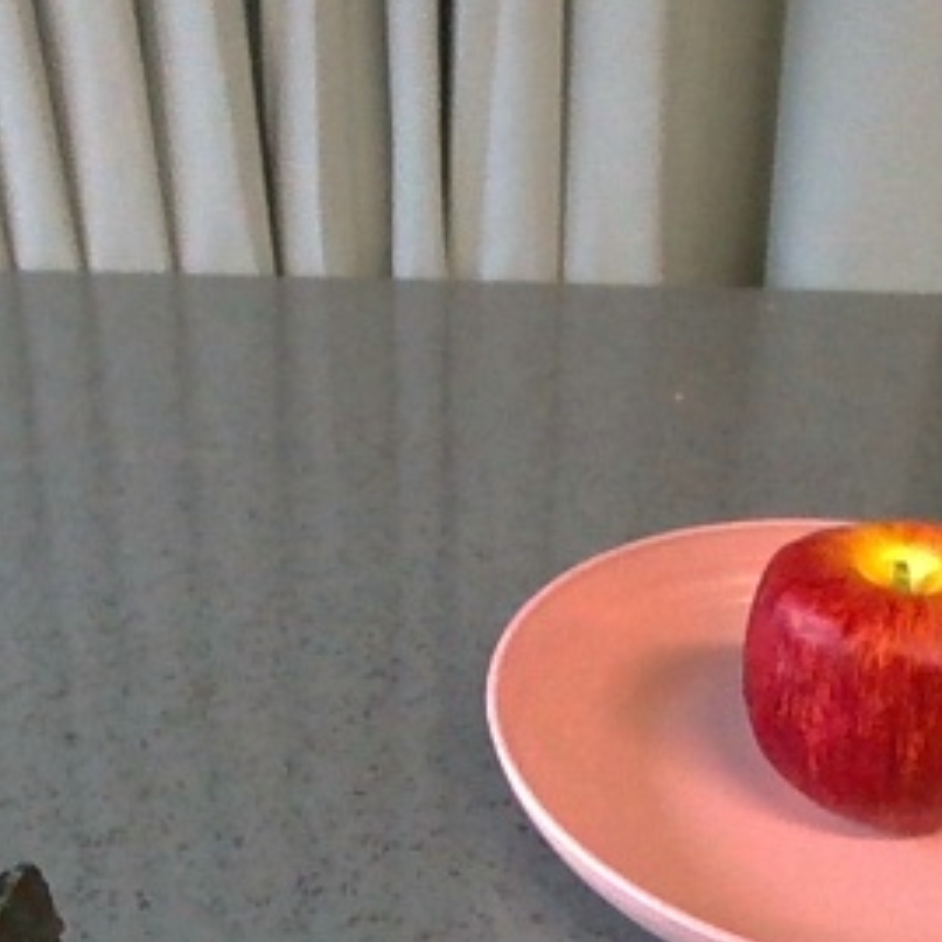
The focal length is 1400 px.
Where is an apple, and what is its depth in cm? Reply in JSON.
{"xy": [898, 632], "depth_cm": 30.2}
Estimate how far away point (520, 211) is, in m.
0.707
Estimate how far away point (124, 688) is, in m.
0.392
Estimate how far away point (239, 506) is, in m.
0.498
